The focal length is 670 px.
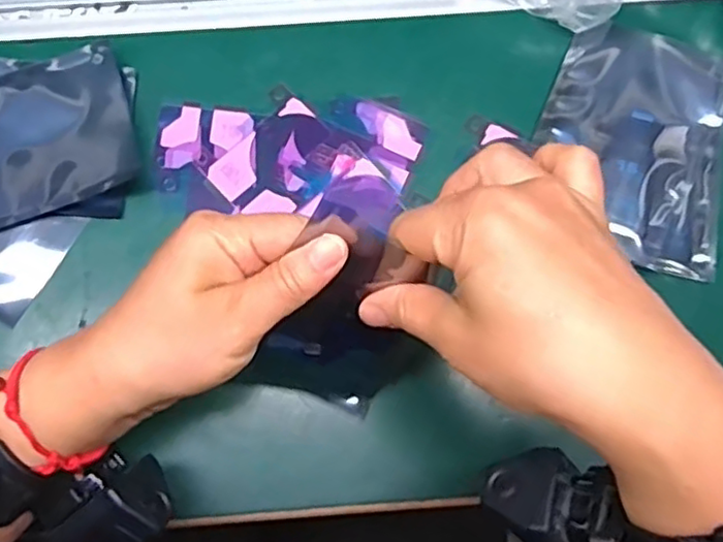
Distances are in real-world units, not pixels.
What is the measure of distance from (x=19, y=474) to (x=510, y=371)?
0.643 feet

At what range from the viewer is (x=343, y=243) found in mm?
269

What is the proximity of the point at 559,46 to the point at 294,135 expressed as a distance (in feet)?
0.60

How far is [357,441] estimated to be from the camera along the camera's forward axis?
0.38 metres

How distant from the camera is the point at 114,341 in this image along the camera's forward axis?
0.25 meters

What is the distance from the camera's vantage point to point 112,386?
251 mm

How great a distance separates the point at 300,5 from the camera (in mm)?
434

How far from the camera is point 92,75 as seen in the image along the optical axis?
38.6cm

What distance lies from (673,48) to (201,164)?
308 mm

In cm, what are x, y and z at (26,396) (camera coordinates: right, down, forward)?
(-13.5, 5.0, 25.5)

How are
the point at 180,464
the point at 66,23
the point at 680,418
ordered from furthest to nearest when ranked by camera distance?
1. the point at 66,23
2. the point at 180,464
3. the point at 680,418

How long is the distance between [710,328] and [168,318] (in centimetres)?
32.2

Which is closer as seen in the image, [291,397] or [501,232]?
[501,232]

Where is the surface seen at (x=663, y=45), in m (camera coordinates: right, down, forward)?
(0.188, -0.144, 0.448)

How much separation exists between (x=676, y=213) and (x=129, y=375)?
0.33 m

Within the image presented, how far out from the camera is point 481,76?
438mm

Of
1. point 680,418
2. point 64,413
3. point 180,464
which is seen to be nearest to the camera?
point 680,418

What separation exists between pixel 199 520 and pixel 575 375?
0.23m

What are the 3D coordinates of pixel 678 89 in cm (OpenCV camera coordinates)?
(19.3, -11.4, 43.9)

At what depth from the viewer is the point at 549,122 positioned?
42.8 cm

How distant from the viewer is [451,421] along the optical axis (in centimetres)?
38.4

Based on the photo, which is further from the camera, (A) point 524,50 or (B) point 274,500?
(A) point 524,50

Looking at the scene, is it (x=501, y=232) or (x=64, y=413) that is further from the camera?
(x=64, y=413)
